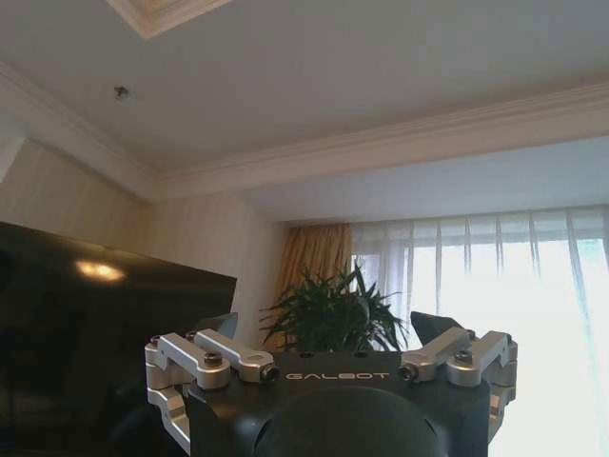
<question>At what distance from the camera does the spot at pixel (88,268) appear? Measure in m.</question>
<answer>The spot at pixel (88,268) sits about 1.808 meters away.</answer>
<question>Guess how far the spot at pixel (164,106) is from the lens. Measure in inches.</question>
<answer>82.1 inches, roughly.</answer>
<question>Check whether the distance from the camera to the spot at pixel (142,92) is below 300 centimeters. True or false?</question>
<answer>true</answer>
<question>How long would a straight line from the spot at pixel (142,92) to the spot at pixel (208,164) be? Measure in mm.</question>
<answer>They're about 672 millimeters apart.</answer>
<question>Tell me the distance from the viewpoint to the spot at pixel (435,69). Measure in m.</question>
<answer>Approximately 1.611 meters.</answer>
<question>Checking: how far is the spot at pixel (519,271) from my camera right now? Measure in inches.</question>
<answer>I'd estimate 88.8 inches.</answer>
